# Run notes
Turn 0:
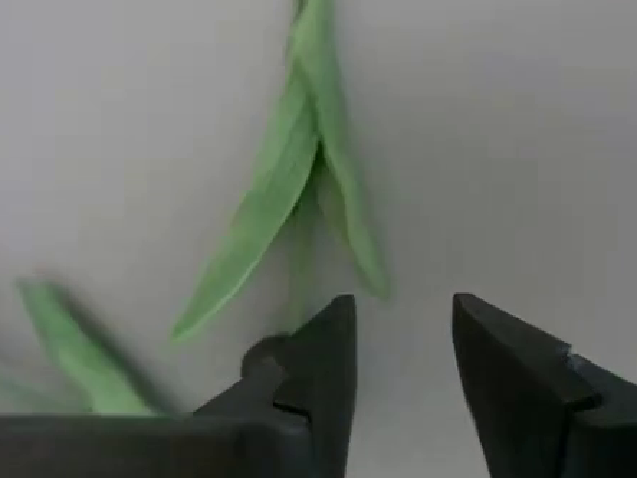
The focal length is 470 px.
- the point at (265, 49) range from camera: 13.7 cm.
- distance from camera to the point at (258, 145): 14.7 cm.
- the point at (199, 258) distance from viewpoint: 16.2 cm.
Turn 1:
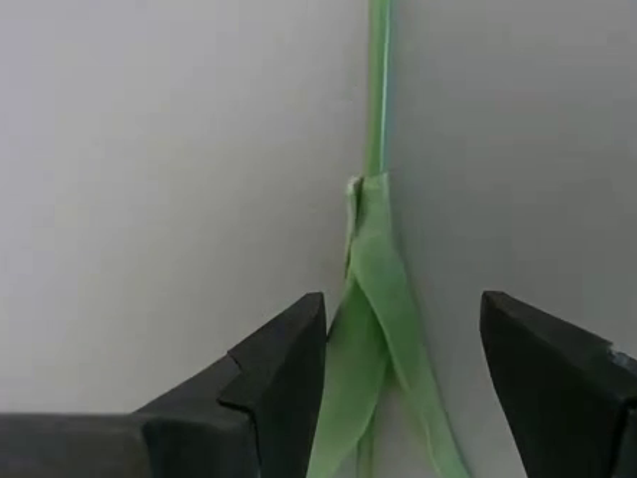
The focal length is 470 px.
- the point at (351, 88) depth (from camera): 9.8 cm.
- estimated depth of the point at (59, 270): 13.1 cm.
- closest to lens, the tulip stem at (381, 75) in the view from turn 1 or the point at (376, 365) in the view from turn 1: The tulip stem at (381, 75) in the view from turn 1.
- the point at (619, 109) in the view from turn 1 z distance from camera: 8.8 cm.
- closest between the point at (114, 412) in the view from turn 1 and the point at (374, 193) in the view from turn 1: The point at (374, 193) in the view from turn 1.
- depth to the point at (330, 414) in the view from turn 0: 7.2 cm.
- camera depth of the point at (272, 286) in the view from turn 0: 16.2 cm.
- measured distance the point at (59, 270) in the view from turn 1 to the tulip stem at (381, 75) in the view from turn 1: 9.9 cm.
